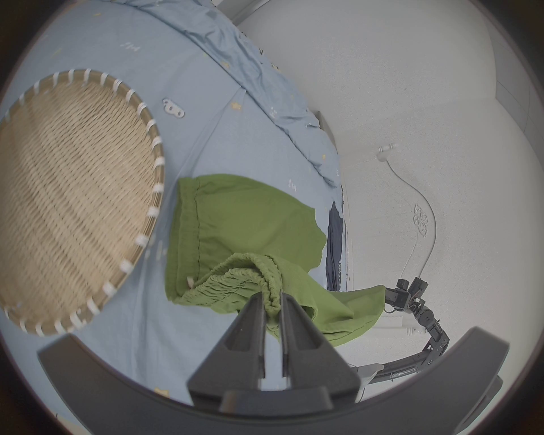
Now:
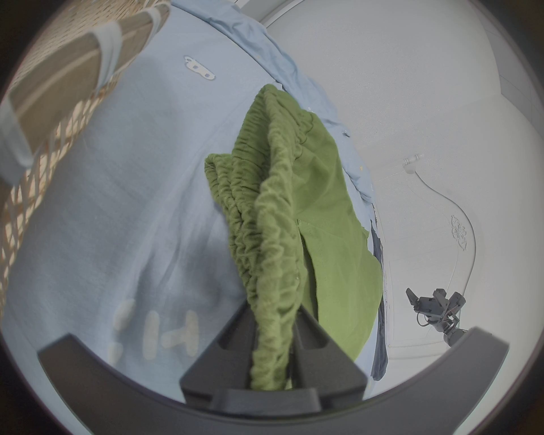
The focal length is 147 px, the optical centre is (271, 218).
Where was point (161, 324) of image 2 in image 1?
[166, 245]
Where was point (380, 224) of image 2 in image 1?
[347, 205]
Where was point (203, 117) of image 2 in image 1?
[178, 153]
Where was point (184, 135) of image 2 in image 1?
[170, 168]
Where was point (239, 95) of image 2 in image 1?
[201, 123]
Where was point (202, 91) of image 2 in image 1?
[177, 132]
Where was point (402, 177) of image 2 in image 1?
[373, 164]
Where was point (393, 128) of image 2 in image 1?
[373, 116]
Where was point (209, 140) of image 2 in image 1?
[182, 167]
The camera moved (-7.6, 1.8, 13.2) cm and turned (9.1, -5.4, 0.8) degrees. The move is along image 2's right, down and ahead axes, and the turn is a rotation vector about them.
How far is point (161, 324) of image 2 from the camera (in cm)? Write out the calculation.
Same point in image 1: (166, 245)
Lens distortion: too large to triangulate
Depth ~ 5.1 cm
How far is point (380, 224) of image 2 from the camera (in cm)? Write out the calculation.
Same point in image 1: (347, 205)
Lens distortion: too large to triangulate
Depth ~ 92.6 cm
